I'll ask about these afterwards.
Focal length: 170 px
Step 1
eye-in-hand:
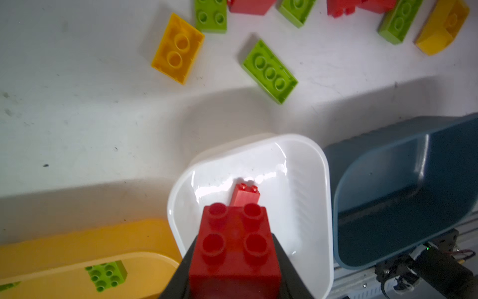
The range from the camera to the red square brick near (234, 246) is 67 millimeters.
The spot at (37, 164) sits 175 millimeters from the camera.
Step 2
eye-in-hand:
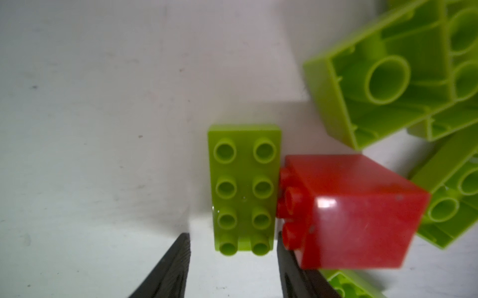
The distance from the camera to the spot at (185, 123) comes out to 79 millimeters.
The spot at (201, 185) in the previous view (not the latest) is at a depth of 213 millimeters.
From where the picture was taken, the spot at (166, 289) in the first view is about 60 millimeters away.
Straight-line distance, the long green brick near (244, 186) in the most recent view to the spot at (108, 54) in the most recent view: 78 millimeters.
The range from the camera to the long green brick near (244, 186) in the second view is 76 millimeters.
